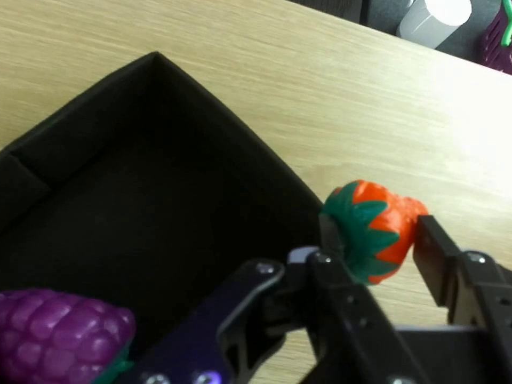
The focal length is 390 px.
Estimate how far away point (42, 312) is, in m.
0.160
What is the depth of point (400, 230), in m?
0.154
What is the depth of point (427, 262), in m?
0.156
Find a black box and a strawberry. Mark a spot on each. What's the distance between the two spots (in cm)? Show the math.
Black box: pixel (217, 107), depth ≈ 19.7 cm
Strawberry: pixel (388, 211), depth ≈ 15.4 cm
Difference in the image plane ≈ 9.2 cm
Depth difference = 19.7 − 15.4 = 4.3 cm
Total distance = √(difference in the image plane² + depth difference²) = √(9.2² + 4.3²) = 10.2 cm
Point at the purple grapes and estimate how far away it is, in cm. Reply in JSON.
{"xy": [47, 333], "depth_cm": 15.7}
